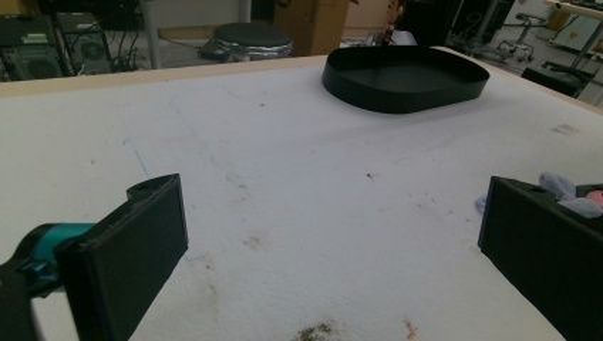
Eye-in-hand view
<question>Range to the point at 53,100?</question>
<answer>30.6 centimetres</answer>
<question>closest to cam between the point at 403,223 and the point at 196,131?</question>
<answer>The point at 403,223</answer>
<question>I need the depth offset of the point at 198,93 relative to the point at 147,128, please.</question>
<answer>7.5 centimetres</answer>
